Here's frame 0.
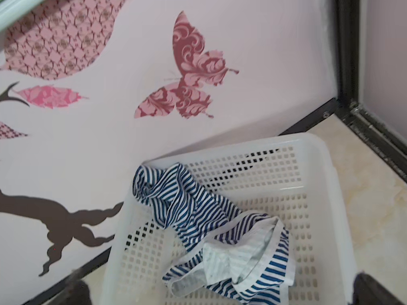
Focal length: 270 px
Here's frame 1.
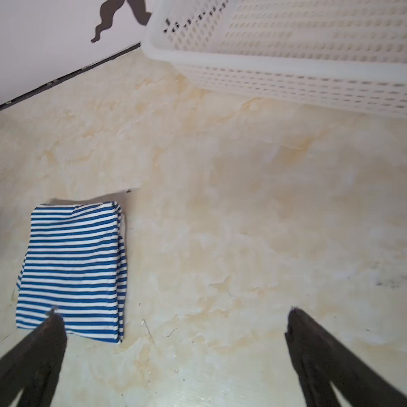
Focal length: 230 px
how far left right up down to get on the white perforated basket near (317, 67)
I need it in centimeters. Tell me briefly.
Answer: The move is 11.9 centimetres right and 9.1 centimetres up.
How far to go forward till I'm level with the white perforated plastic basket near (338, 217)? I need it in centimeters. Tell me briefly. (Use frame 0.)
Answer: 19.3 centimetres from the fingertips.
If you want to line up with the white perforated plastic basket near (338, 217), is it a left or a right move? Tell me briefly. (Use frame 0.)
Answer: Right, judging by the image.
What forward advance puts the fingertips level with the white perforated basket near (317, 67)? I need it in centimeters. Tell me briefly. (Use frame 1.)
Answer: Something like 14.9 centimetres.
